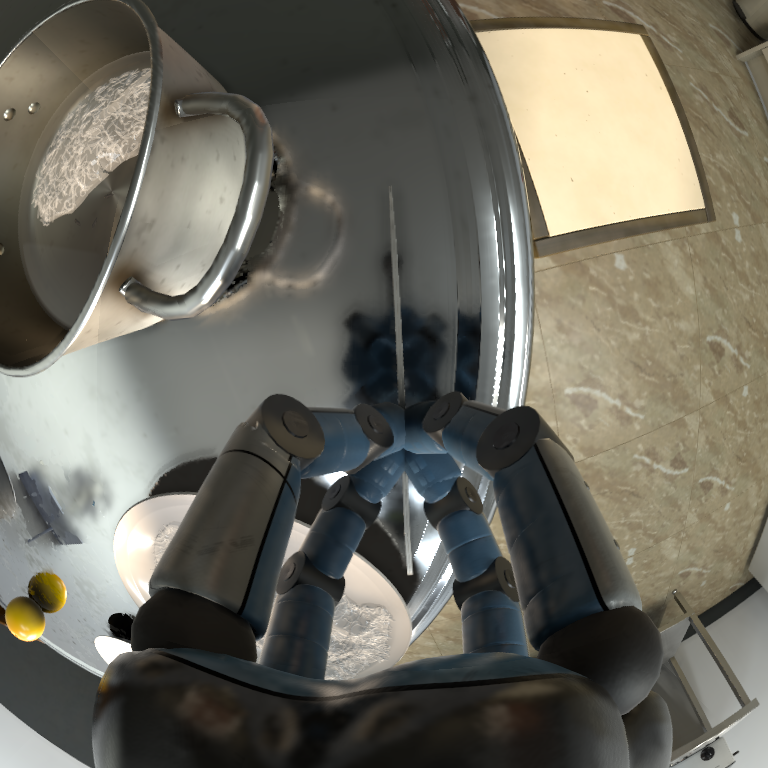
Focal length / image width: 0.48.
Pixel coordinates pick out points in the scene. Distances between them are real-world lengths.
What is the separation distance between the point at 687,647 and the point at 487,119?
2731mm

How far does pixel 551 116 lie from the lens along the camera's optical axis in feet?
1.227

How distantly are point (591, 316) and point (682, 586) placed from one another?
165.6 cm

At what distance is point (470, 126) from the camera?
139mm

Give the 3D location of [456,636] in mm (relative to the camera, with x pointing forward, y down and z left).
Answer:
(1309, 1099, -316)

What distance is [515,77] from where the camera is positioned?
0.358 m

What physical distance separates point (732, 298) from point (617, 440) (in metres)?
0.690

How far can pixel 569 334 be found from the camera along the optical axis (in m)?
0.912

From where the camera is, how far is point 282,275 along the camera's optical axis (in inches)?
6.57

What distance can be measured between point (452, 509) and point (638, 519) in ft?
4.786

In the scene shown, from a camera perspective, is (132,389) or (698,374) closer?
(132,389)

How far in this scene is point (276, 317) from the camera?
17.3 centimetres

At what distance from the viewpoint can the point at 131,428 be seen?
196 millimetres

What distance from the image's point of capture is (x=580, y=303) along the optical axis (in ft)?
2.904

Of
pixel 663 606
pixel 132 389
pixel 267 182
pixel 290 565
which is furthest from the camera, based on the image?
pixel 663 606

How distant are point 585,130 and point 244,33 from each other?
0.472 meters

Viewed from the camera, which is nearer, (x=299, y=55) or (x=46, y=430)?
(x=299, y=55)

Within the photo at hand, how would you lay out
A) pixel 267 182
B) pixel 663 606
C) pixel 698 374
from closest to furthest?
pixel 267 182, pixel 698 374, pixel 663 606

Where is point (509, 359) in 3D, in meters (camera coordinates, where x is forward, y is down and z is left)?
(0.173, -0.012, -0.062)

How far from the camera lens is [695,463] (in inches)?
40.76

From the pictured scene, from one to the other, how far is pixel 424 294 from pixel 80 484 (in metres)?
0.293

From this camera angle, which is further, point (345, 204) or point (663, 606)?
point (663, 606)

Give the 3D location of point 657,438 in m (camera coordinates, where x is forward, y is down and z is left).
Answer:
(1.003, 0.187, -0.939)
